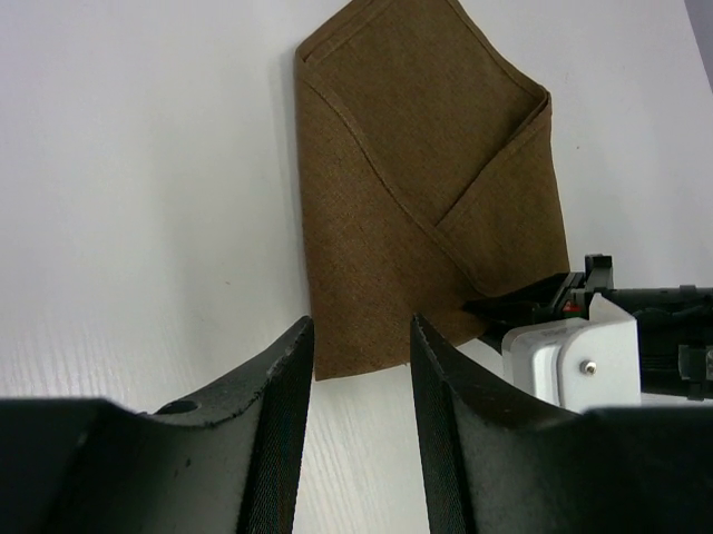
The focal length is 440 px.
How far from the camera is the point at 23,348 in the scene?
219mm

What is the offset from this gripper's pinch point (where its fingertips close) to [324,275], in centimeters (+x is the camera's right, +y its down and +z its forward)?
(-2.3, -1.4, 13.9)

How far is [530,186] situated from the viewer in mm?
391

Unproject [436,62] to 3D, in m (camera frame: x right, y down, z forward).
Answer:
(0.062, -0.175, 0.368)

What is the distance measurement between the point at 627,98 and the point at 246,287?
47.2cm

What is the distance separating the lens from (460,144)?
365mm

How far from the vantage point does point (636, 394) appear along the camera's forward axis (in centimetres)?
16.6

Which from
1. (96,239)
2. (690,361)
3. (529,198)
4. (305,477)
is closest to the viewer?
(690,361)

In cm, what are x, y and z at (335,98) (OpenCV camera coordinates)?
(-2.0, -12.5, 31.8)

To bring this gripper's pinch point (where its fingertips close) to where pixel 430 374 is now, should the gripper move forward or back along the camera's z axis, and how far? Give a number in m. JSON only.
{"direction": "back", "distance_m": 0.047}

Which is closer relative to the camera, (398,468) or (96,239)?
(96,239)

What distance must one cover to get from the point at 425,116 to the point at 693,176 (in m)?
0.387

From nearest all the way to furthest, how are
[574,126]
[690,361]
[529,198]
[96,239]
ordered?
[690,361], [96,239], [529,198], [574,126]

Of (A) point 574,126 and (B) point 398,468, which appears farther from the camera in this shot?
(A) point 574,126

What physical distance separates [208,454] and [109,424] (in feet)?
0.053

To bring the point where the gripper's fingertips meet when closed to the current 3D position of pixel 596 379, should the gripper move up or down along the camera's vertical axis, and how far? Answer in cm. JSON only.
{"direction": "down", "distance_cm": 2.3}

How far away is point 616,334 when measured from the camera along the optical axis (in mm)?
165

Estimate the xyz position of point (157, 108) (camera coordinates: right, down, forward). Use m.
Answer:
(-0.125, -0.098, 0.265)

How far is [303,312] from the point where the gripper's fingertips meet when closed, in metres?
0.138

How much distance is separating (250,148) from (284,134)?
2.7cm

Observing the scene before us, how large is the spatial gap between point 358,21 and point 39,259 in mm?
275

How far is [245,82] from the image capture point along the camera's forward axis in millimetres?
292

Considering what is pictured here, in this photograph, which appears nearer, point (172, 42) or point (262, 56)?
point (172, 42)

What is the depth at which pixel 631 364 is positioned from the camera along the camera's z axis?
166mm

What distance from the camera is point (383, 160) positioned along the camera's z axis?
33.1 cm

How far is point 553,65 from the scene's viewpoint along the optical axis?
0.436 meters

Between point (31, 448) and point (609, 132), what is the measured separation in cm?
54.1
